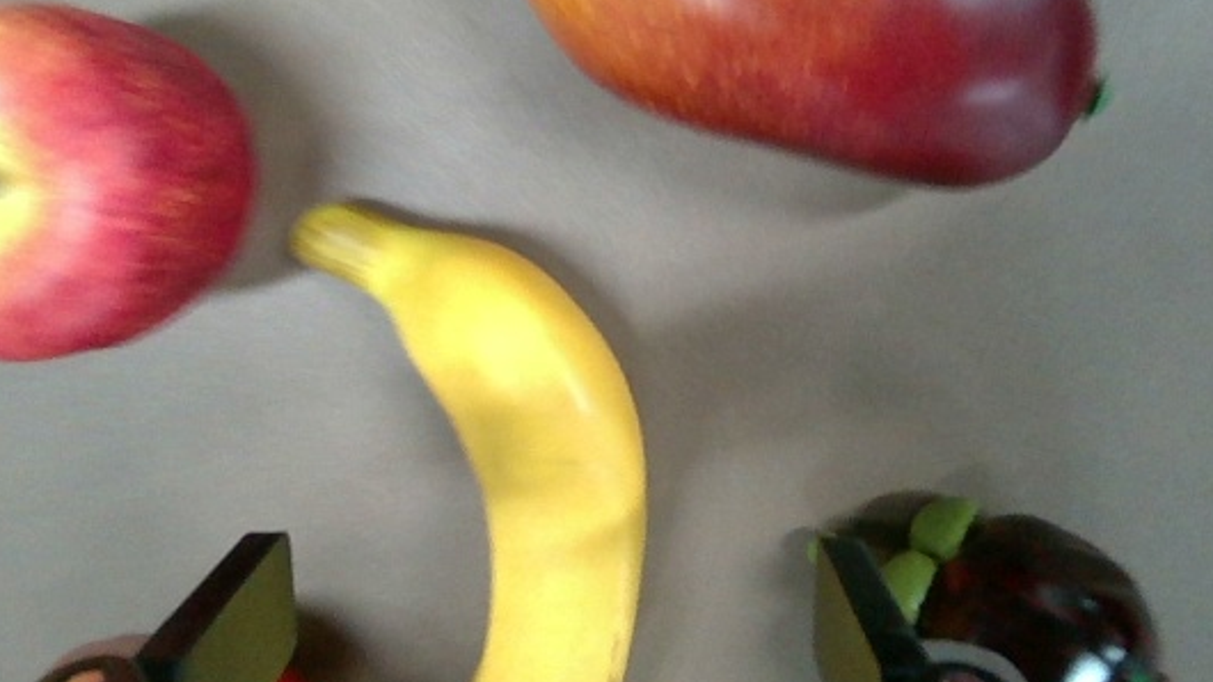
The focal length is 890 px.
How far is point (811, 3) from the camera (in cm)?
14.9
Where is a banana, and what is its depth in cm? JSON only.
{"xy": [522, 371], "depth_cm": 18.8}
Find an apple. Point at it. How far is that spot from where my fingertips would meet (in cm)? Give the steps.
Where the fingertips would meet: pixel (553, 585), depth ≈ 16.4 cm
Apple: pixel (65, 161), depth ≈ 15.6 cm
Ahead = object depth − fingertip depth = 15.6 − 16.4 = -0.8 cm
Right of the fingertips ≈ -8.6 cm
Down from the fingertips ≈ -7.8 cm
Total distance = √(ahead² + right² + down²) = √((-0.8)² + (-8.6)² + (-7.8)²) = 11.6 cm
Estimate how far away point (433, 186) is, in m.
0.215
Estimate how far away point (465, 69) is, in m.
0.210
